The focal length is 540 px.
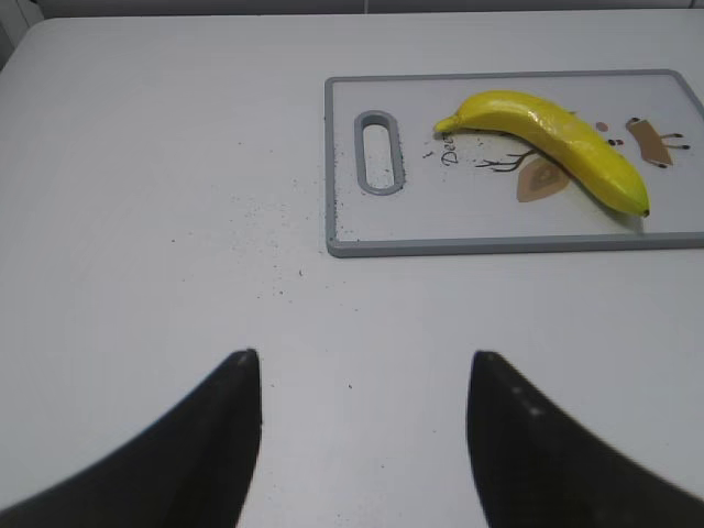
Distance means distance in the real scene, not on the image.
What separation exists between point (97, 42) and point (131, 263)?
34.2 cm

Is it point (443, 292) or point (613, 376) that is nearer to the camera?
point (613, 376)

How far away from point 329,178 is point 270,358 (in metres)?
0.173

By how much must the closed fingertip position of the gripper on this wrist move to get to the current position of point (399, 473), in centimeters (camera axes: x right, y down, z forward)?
(2.4, 9.8, 19.6)

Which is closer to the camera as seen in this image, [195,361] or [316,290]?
[195,361]

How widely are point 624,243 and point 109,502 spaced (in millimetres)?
419

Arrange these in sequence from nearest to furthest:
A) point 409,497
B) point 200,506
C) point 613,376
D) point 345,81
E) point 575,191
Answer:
1. point 200,506
2. point 409,497
3. point 613,376
4. point 575,191
5. point 345,81

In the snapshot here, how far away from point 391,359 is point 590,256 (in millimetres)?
174

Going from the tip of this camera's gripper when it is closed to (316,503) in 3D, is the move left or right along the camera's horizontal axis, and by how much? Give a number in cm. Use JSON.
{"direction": "left", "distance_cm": 2.4}

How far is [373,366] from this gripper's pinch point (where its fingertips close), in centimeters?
24.3

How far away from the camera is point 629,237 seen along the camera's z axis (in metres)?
0.414

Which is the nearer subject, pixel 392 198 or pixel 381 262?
pixel 381 262

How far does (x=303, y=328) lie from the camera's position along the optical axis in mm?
379

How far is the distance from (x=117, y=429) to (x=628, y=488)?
1.095ft

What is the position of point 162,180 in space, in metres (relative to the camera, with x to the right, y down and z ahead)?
(-0.169, -0.060, 0.476)

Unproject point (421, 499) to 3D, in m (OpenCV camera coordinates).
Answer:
(0.038, 0.141, 0.306)

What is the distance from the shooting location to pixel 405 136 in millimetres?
498

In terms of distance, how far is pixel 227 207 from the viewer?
45.4 centimetres

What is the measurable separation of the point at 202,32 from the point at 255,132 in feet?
0.652

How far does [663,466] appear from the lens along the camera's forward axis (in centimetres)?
31.3

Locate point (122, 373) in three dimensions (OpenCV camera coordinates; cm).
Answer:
(-15.4, 8.3, 36.1)

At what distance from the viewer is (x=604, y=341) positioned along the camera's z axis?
36.4cm

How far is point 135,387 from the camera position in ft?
1.164

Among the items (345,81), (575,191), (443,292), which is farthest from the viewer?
(345,81)

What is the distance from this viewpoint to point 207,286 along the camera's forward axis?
404mm

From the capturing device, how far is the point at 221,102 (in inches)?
21.42

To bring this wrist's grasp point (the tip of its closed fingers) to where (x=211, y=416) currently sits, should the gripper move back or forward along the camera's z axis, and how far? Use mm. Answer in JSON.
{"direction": "back", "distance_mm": 32}
